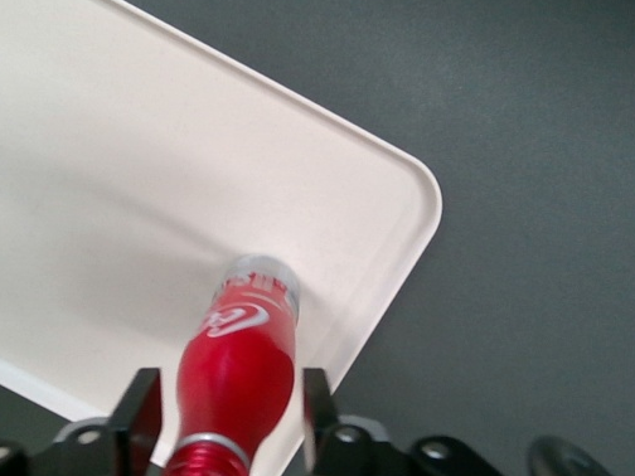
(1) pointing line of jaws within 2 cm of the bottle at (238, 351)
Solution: yes
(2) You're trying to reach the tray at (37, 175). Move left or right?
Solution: left
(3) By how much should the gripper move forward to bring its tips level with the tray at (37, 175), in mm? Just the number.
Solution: 152
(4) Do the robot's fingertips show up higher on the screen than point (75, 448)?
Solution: yes
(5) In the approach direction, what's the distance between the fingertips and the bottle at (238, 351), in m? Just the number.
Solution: 0.015
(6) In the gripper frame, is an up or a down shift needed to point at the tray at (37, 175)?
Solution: up
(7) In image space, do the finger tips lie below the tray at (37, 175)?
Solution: yes
